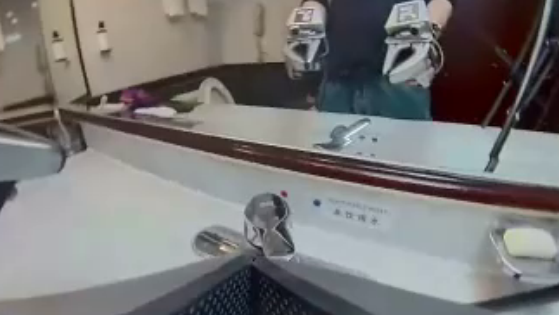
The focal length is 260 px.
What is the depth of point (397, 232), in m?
0.306
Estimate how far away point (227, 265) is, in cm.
9.8
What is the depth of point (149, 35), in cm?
154.5
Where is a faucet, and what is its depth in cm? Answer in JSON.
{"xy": [265, 215], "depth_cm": 27.9}
